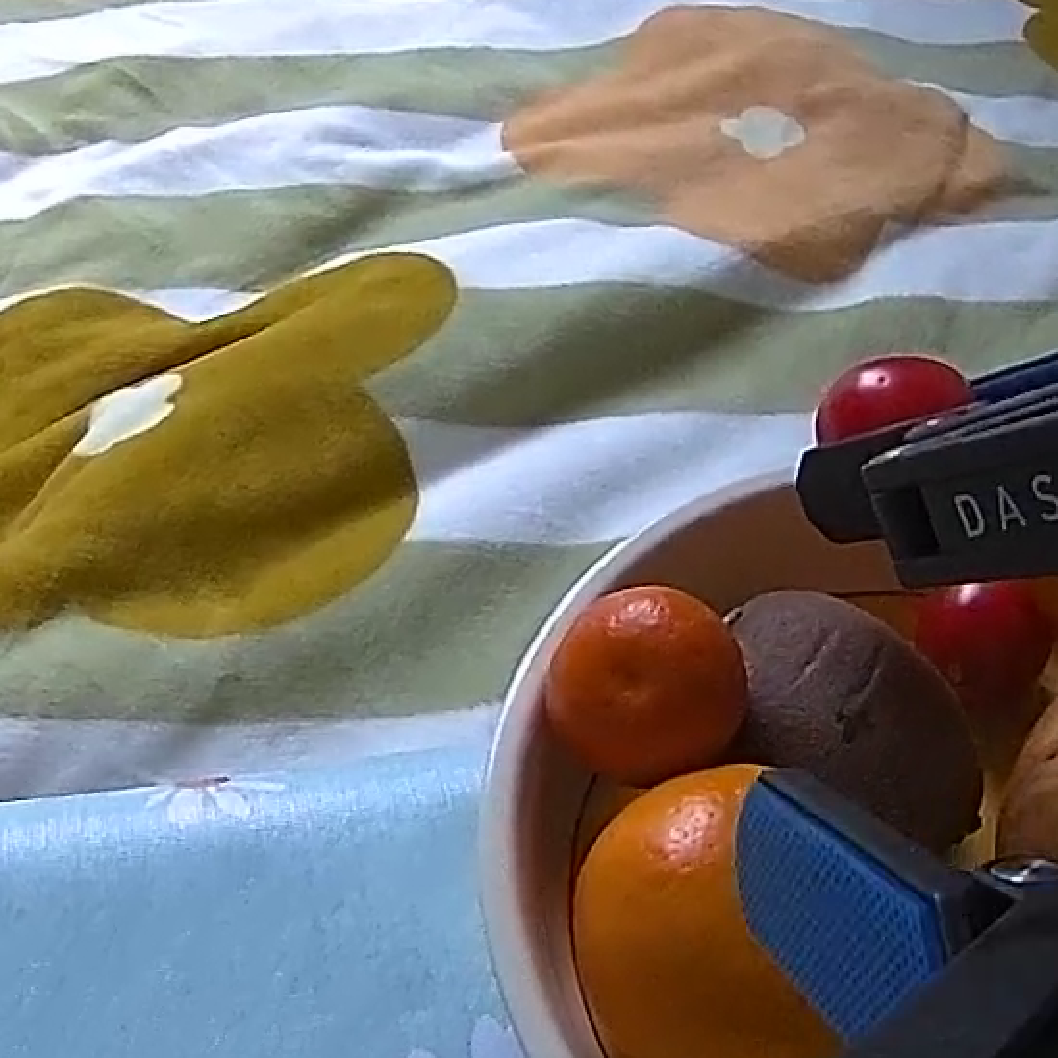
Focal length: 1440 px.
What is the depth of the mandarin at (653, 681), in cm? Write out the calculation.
Actual span: about 3.8 cm
Opposite edges: (545, 716), (740, 653)
Span in the image = sqrt((740 - 545)^2 + (716 - 653)^2) = 205 px
Depth = focal length * actual span / span in the image = 1440 * 3.8 / 205 = 26.7 cm
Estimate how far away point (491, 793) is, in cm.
25.1
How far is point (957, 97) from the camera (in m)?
0.821
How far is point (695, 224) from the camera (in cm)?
70.5
